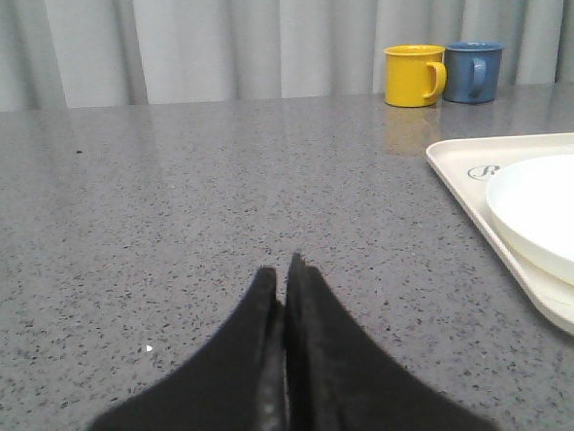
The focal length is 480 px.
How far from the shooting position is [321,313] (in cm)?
9.3

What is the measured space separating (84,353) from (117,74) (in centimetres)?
53.9

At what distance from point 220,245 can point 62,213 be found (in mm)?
147

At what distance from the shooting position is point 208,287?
0.888ft

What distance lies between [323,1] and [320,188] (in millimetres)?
366

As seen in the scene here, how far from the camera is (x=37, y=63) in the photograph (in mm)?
679

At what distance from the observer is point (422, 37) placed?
671mm

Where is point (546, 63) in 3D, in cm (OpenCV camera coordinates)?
(36.9, -21.6, 67.1)

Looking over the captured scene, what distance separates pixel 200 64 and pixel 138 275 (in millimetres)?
455

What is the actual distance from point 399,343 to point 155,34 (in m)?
0.573

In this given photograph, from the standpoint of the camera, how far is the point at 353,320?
92 millimetres

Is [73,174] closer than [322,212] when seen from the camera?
No

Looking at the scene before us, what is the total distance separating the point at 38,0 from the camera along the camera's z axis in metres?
0.637

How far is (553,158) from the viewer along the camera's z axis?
35.7cm

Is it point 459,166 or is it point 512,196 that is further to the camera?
point 459,166

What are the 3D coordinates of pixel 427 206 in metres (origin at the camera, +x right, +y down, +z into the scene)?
(0.102, -0.006, 0.345)

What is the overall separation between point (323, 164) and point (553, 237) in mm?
203

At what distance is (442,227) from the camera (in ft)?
1.035

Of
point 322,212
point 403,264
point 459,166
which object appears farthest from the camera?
point 459,166

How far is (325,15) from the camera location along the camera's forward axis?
644 millimetres

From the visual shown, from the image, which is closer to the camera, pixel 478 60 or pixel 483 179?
pixel 483 179

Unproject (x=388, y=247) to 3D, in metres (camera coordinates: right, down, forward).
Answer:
(0.063, 0.020, 0.297)

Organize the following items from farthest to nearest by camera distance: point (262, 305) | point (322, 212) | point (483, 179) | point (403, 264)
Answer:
point (483, 179) > point (322, 212) > point (403, 264) > point (262, 305)
